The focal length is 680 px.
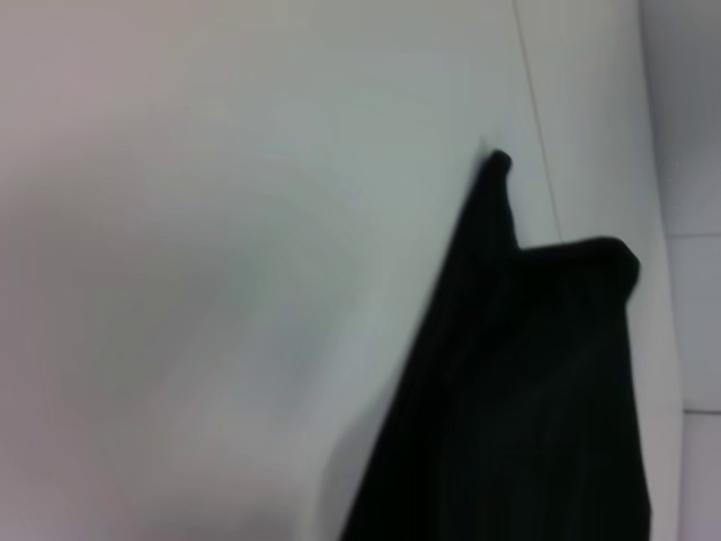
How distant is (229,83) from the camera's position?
0.544 ft

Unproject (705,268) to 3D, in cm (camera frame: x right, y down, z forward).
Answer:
(54.9, -1.0, 107.7)

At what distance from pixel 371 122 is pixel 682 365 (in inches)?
45.30

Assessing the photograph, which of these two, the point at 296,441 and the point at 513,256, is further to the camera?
the point at 513,256

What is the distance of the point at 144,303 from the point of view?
139 mm

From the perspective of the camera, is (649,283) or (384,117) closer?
(384,117)

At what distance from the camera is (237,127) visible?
0.551ft

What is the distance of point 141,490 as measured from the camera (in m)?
0.136

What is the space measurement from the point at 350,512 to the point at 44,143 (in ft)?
0.461

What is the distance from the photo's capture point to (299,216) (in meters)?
0.190

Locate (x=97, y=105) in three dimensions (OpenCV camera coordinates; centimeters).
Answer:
(-4.8, -3.2, 13.1)

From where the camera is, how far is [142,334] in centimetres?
13.8

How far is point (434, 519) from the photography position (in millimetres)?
239

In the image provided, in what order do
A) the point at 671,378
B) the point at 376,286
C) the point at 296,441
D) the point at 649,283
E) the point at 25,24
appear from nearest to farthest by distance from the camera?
the point at 25,24
the point at 296,441
the point at 376,286
the point at 649,283
the point at 671,378

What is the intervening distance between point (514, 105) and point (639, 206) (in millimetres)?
499

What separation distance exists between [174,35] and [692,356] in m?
1.225

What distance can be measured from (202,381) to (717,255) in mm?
1079

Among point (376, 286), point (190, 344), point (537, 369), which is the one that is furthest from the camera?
point (537, 369)

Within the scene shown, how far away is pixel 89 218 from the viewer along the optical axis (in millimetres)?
128

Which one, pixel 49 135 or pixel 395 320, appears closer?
pixel 49 135

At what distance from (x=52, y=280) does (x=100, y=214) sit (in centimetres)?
1.6

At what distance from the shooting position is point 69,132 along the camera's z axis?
12.5 cm

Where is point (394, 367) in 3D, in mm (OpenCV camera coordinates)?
(15, 33, 241)
